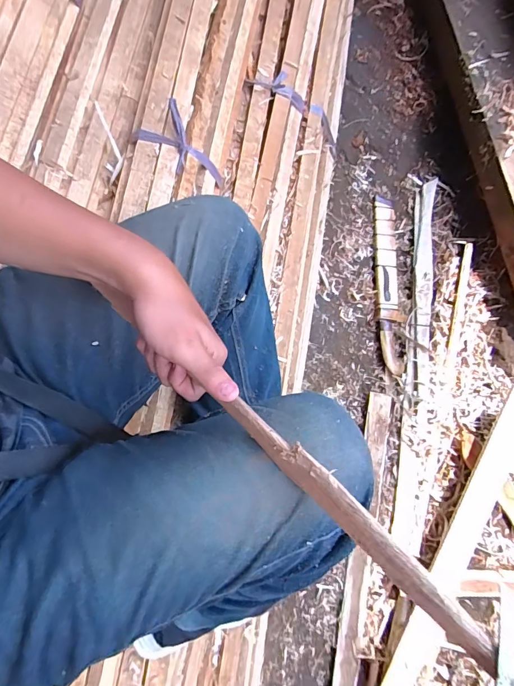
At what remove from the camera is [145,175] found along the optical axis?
0.584 metres

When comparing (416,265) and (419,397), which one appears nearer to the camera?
(419,397)

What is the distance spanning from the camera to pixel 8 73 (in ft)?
1.958

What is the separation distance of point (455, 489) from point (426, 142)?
93.0 cm

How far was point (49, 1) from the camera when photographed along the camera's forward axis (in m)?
0.631

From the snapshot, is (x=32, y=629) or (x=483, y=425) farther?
(x=483, y=425)

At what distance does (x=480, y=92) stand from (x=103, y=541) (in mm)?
1215

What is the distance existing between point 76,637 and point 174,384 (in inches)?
7.67

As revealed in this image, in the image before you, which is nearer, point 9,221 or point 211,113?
point 9,221

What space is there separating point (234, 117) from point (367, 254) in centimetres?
48.6

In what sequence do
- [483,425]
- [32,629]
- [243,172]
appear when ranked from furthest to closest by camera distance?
[483,425] > [243,172] > [32,629]

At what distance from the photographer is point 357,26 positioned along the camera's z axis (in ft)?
3.750

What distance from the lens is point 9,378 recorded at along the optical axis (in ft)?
1.182

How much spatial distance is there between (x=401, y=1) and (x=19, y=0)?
1062 millimetres

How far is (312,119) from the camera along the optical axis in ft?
2.735

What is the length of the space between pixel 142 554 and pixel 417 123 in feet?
4.180

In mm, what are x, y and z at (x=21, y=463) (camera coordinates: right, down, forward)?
(-194, 100, 331)

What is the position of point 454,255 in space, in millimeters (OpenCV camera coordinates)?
(523, -232, 1064)

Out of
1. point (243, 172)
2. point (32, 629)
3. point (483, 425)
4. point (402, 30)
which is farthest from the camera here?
point (402, 30)

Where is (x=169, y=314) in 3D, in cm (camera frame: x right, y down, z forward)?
(-6.7, -2.2, 30.5)

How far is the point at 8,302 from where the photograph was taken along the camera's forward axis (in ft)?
1.359

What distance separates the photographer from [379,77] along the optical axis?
1.129 meters

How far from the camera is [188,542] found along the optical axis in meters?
0.286
